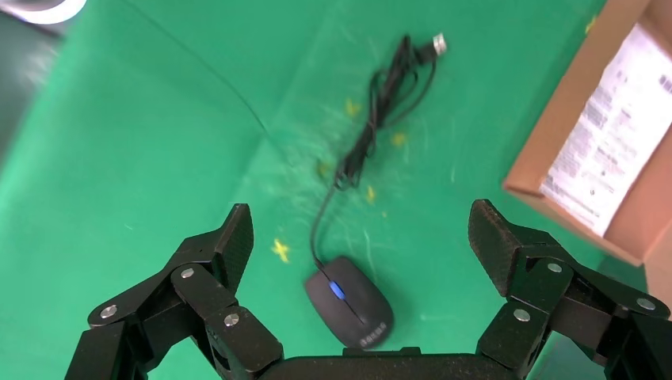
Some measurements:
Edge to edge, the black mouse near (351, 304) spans 5.6cm.
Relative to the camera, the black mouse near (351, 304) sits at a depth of 31.5cm.
